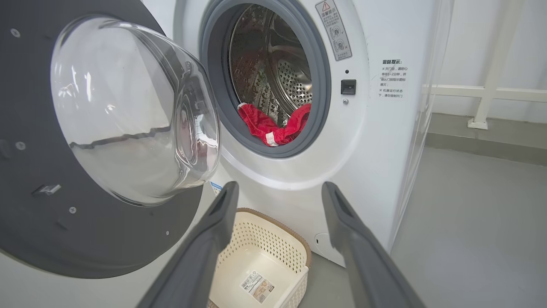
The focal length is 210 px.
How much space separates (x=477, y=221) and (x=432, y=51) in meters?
0.635

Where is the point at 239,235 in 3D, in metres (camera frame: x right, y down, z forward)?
(-0.100, 0.189, 0.630)

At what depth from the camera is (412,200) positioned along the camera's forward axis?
711 mm

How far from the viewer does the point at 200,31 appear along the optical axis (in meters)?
0.433

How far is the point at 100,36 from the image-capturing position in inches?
9.63

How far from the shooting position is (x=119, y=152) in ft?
0.823

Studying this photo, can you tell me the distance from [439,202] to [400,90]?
0.621m

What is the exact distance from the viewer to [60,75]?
202mm

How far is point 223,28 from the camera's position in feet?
1.419

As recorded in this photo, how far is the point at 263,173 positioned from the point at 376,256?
0.489 meters

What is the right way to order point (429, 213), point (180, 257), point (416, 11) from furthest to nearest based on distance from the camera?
point (429, 213) → point (416, 11) → point (180, 257)

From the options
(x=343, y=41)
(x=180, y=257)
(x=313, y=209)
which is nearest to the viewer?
(x=180, y=257)

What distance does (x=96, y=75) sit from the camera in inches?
9.28

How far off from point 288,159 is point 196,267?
0.416 metres

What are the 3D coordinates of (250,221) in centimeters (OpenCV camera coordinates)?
(-6.6, 14.4, 60.6)

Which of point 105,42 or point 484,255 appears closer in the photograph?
point 105,42

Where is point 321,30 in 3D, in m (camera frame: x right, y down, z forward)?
(0.068, -0.201, 0.293)

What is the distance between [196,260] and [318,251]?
550 mm

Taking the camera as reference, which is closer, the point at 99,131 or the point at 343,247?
the point at 343,247

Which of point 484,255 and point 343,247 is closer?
point 343,247

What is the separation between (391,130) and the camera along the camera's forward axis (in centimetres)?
28.8

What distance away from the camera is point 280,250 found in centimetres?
57.8

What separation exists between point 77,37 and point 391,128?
394 mm
